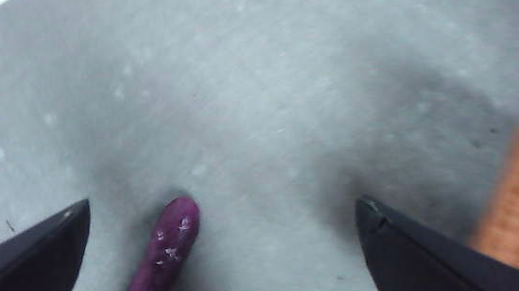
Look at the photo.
For alignment with the purple eggplant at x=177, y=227, the direction of travel is left.
In the gripper's forward direction, the gap from the tips to the purple eggplant measures 0.217 m.
